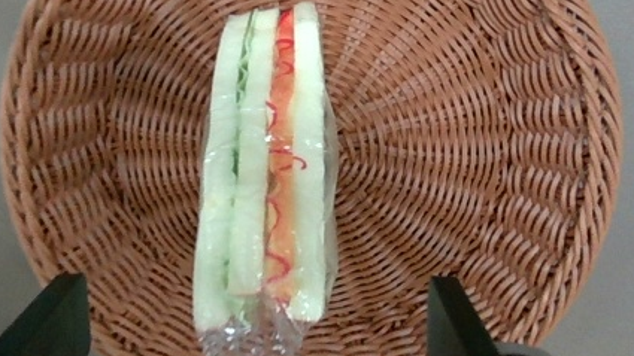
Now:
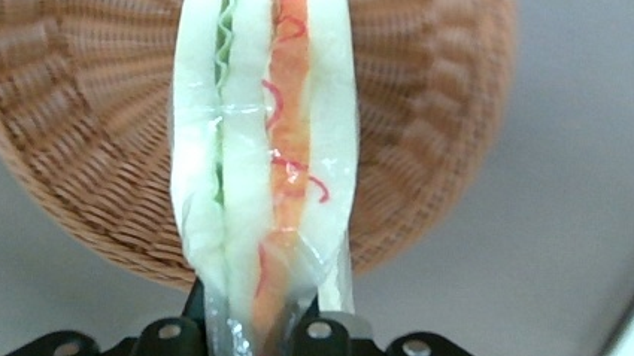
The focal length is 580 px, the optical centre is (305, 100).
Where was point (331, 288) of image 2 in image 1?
moved
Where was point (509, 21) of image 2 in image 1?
[613, 176]
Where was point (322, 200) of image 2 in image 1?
moved
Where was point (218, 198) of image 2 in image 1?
moved
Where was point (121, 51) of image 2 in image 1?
[172, 143]
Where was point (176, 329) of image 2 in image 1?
on the gripper
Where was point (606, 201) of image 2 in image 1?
out of view
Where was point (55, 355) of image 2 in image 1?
on the gripper
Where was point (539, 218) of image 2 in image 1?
out of view
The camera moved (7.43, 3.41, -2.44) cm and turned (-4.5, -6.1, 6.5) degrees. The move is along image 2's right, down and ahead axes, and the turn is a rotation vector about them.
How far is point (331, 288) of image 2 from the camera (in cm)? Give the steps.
Match in image 1: it moved, so can't triangulate
Depth ~ 13.4 cm
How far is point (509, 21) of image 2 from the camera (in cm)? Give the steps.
Match in image 1: (613, 176)
Lens distortion: small
Corrected for the turn = (613, 176) rotated by (4.5, 6.1, -6.5) degrees = (700, 93)
Disparity in x = 700 - 509 = 191 px
Pixels from centre = 700 - 305 = 395 px
Depth = (focal length * move right - pixels from centre * move ahead) / disparity = (580 * 7.43 - 395 * (-2.44)) / 191 = (4309.4 - (-963.8)) / 191 = 5273.2 / 191 = 27.6 cm
